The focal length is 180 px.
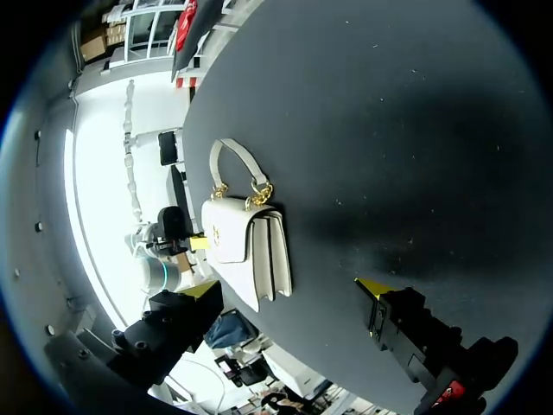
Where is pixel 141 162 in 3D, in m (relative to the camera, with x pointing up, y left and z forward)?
(0.788, 2.228, 2.069)

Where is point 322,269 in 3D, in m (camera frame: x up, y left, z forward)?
(-0.060, -0.040, 0.191)

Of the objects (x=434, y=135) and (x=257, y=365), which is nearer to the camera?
(x=434, y=135)

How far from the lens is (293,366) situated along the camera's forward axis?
1.043 m

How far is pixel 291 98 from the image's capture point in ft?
0.523

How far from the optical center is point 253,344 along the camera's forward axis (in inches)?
94.88

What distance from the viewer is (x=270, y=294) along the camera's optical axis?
0.221 meters

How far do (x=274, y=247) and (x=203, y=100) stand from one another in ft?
1.268

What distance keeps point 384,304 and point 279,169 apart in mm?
173

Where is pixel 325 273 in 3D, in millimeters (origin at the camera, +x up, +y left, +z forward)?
(-65, -43, 189)

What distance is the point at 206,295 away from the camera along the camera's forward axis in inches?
3.62

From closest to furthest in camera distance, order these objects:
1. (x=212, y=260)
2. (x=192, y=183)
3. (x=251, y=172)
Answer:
(x=251, y=172)
(x=212, y=260)
(x=192, y=183)

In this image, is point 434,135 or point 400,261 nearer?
point 434,135

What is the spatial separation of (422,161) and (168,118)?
11.252ft

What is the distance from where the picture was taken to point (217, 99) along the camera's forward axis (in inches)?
11.36

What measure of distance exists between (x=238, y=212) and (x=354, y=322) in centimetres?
18.7

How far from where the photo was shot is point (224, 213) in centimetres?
23.3

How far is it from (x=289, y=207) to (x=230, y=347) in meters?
3.614

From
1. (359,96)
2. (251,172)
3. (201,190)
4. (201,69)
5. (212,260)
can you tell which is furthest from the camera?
(201,69)

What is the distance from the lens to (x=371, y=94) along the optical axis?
102 millimetres

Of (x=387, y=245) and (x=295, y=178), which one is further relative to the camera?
(x=295, y=178)

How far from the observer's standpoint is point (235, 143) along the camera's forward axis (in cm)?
25.8

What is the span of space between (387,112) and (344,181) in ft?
0.221
